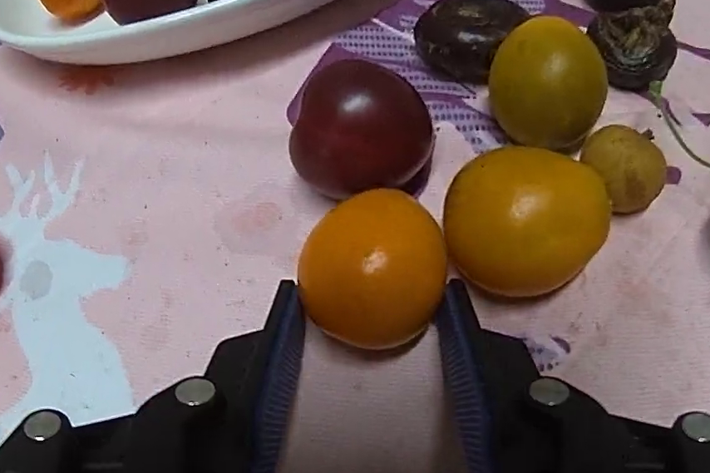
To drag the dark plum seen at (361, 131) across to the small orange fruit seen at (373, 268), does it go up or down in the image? down
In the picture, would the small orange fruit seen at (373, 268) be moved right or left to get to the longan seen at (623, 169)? right
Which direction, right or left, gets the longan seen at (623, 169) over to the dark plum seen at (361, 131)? left
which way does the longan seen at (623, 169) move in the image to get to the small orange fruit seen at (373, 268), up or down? down
